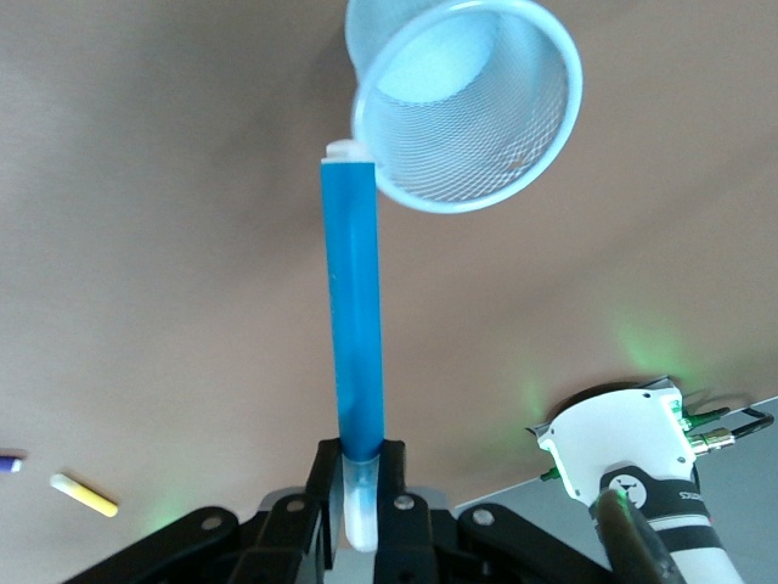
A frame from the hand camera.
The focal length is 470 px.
Operator: What's the distance from my viewpoint to the blue marker @ (349, 195), in centimeters? Round it. Reply in plain English.
Robot: Somewhere near 12cm.
Operator: 3cm wide hole, the blue marker @ (349, 195) pass or not
Reply YES or NO.
Robot: YES
